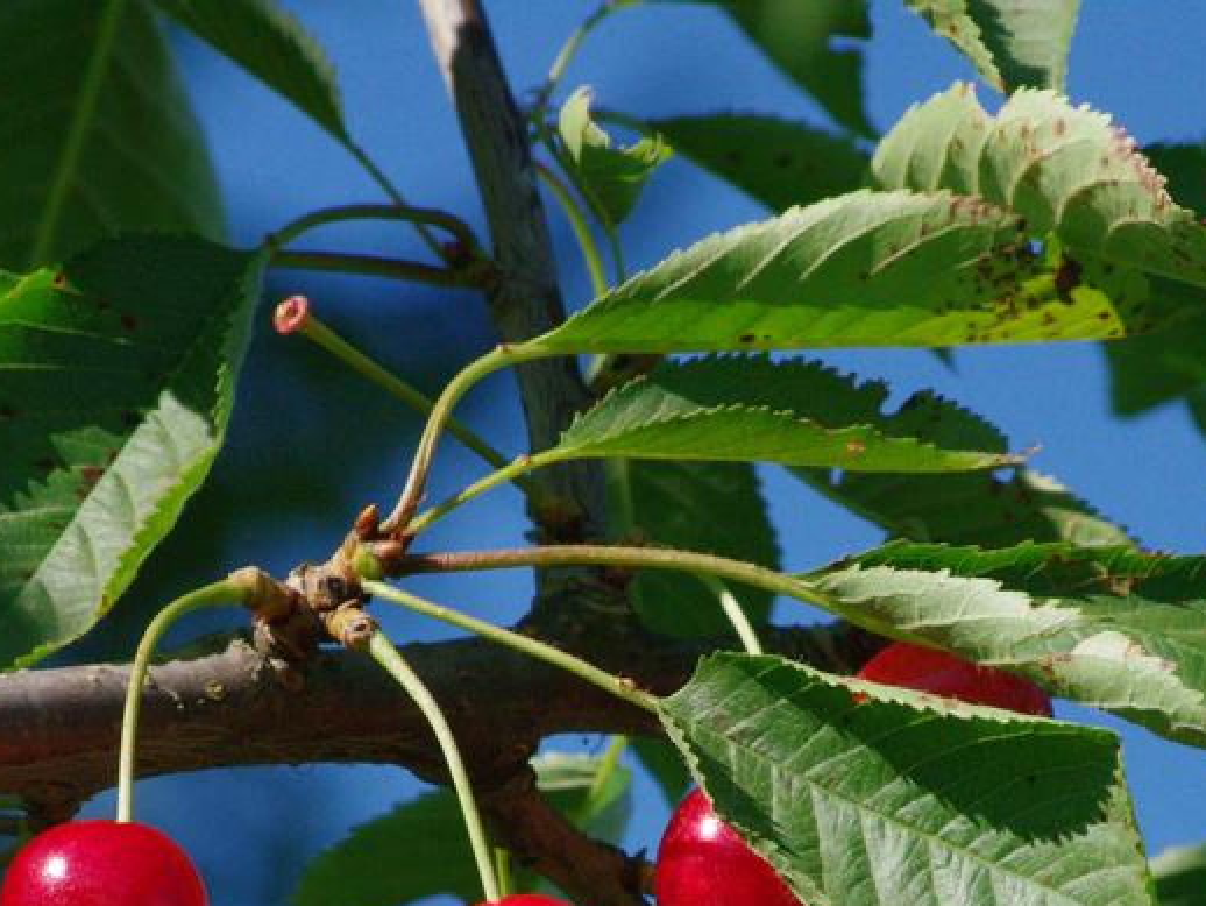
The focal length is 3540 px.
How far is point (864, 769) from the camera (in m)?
0.285
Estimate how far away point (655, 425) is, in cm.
30.3
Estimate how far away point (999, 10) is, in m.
0.344
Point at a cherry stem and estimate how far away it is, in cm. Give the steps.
Pixel: (515, 641)
Opposite edges: (364, 581), (657, 706)
Size in the image = √((657 − 364)² + (706 − 581)²) = 319 px
True size ≈ 2.7 cm
Distance = focal length × true size / size in the image = 3540 × 2.7 / 319 = 30.0 cm
